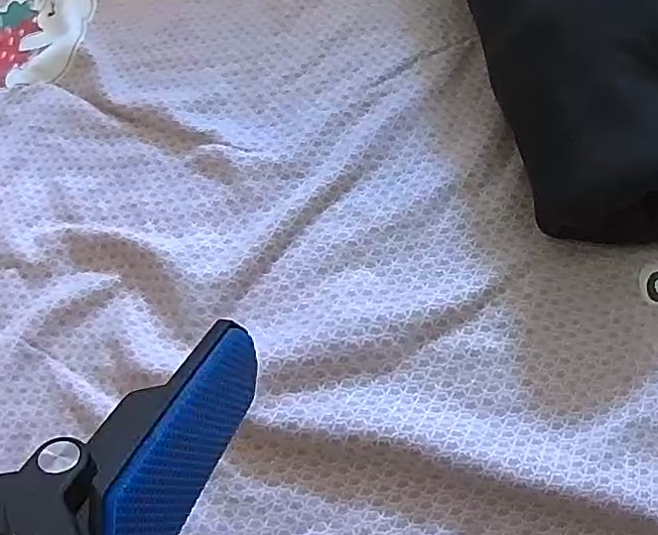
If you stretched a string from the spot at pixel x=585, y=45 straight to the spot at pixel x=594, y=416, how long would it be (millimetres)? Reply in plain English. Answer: The segment joining the spot at pixel x=585, y=45 and the spot at pixel x=594, y=416 has a length of 137 mm.
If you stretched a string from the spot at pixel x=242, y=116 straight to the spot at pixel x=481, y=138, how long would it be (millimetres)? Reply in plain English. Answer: The segment joining the spot at pixel x=242, y=116 and the spot at pixel x=481, y=138 has a length of 106 mm.
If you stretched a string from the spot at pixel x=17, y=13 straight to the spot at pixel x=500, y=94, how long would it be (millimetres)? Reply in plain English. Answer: The segment joining the spot at pixel x=17, y=13 and the spot at pixel x=500, y=94 has a length of 291 mm.
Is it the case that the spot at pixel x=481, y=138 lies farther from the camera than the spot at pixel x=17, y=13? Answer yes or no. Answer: no
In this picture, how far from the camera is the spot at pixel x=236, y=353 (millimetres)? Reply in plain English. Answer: Relative to the camera, the spot at pixel x=236, y=353 sits at a depth of 116 mm.
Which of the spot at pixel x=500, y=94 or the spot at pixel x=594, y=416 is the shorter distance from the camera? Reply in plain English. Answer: Of the two, the spot at pixel x=500, y=94 and the spot at pixel x=594, y=416, the one nearest the camera is the spot at pixel x=594, y=416.
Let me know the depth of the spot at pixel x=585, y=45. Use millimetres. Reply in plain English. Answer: The scene depth at the spot at pixel x=585, y=45 is 206 mm.
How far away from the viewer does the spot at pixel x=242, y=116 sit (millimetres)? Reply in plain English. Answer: From the viewpoint of this photo, the spot at pixel x=242, y=116 is 272 mm away.
